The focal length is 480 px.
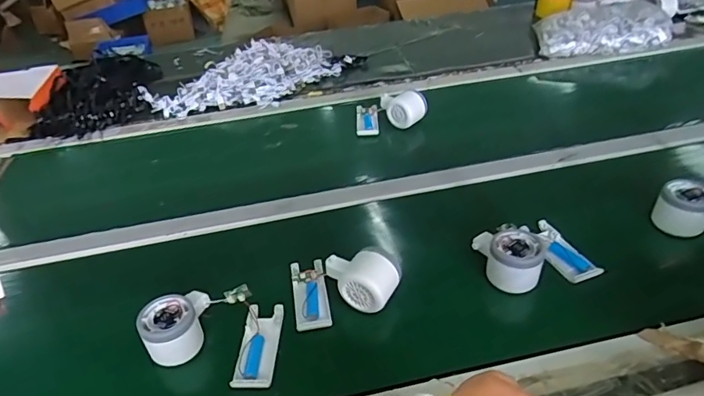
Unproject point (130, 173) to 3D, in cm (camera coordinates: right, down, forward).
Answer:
(-39.1, -4.3, 83.7)

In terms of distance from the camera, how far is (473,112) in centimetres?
93.0

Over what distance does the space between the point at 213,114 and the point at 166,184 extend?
0.189 m

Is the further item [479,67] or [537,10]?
[537,10]

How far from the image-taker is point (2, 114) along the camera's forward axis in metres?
0.935

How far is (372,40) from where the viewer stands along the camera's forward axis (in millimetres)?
1218

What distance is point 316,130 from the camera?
885 mm

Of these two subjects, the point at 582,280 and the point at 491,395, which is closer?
the point at 491,395

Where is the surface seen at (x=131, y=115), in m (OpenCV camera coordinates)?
(-0.453, -0.170, 0.977)

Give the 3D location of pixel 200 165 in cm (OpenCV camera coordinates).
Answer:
(-27.4, -5.8, 86.1)

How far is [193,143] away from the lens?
2.786ft

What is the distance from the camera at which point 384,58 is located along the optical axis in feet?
3.721

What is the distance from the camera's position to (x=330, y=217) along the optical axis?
825 mm

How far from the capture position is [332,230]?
0.828m

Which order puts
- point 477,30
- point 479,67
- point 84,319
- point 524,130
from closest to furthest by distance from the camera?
point 84,319, point 524,130, point 479,67, point 477,30

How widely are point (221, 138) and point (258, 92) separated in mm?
167

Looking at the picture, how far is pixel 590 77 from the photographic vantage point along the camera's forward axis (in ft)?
3.634

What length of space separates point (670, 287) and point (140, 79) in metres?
1.079

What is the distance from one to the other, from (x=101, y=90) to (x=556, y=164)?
0.913 metres

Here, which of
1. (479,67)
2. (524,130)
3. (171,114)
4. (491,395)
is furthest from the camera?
(479,67)

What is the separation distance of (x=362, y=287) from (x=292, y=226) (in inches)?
13.73

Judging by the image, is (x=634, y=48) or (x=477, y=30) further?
(x=477, y=30)

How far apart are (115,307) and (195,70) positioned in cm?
62.9
